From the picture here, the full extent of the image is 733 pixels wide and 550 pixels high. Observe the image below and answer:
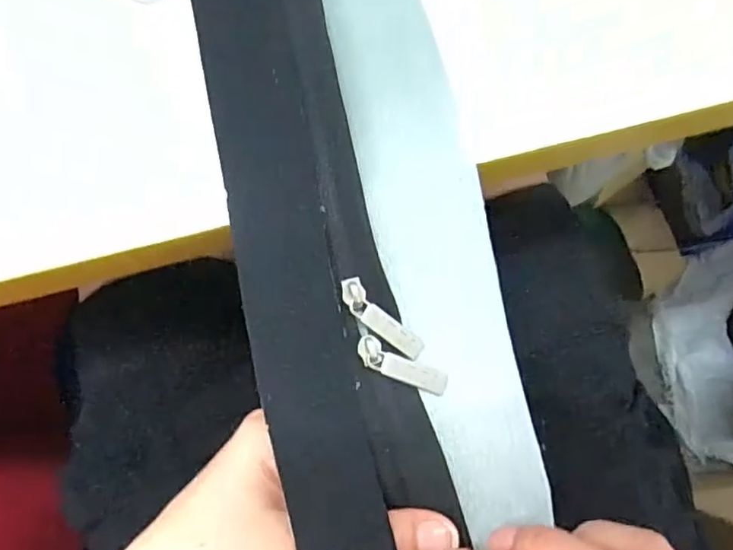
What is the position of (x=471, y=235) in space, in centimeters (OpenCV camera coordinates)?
(4.6, -1.7, 25.6)

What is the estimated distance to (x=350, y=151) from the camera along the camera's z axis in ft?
0.807

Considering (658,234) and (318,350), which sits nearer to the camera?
(318,350)

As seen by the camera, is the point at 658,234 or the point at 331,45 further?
the point at 658,234

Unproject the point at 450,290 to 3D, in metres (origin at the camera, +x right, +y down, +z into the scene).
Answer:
(0.037, 0.007, 0.257)

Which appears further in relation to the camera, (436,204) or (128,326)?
(128,326)

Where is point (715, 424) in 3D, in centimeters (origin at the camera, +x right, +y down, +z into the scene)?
(51.2, 22.0, 86.4)

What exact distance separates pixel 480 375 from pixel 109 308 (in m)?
0.279

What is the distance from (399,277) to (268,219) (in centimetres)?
6.1

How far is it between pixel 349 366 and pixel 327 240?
0.054m

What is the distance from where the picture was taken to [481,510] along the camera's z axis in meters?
0.245

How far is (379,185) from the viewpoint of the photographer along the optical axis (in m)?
0.246

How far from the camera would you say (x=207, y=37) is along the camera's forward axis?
25.0 centimetres

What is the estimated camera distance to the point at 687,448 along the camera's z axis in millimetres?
886

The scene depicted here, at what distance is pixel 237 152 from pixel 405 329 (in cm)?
10.3

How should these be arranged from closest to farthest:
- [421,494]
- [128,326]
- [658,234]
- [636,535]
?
[636,535]
[421,494]
[128,326]
[658,234]

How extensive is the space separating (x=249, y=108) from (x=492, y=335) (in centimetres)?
14.5

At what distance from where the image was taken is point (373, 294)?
0.250 metres

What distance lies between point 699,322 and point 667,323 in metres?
0.043

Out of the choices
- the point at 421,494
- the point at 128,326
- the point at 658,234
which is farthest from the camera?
the point at 658,234

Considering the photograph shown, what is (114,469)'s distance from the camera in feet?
1.345

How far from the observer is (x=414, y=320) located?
0.255 m

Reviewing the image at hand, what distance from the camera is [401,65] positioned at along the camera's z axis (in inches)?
10.07
